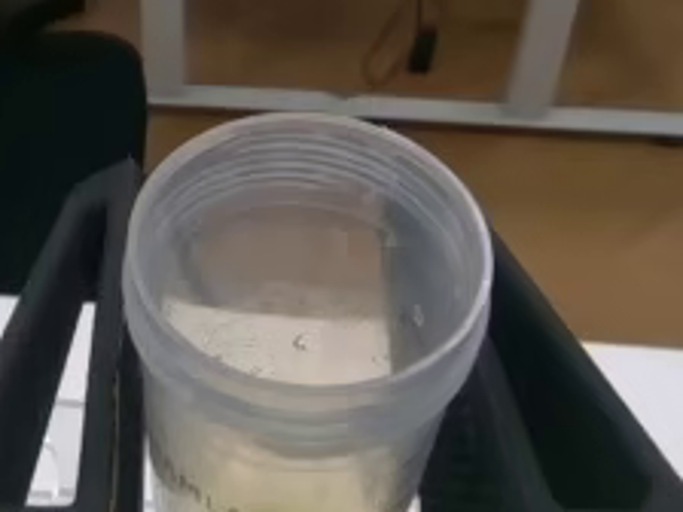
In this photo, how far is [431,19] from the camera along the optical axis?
1969mm

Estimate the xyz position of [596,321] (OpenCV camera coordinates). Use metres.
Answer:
(0.324, 0.085, 1.351)

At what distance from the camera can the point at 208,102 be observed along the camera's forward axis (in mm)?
1658

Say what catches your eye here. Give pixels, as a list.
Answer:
- tube (291,455)

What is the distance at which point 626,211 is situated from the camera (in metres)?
1.535

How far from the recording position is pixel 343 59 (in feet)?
6.056

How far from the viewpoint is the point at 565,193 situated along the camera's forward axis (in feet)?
5.106

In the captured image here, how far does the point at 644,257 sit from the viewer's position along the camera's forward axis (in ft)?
4.788

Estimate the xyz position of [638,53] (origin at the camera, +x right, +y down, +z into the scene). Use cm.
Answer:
(52.8, -36.7, 188.8)

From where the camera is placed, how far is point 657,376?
32.7cm

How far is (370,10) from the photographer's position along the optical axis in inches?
78.28
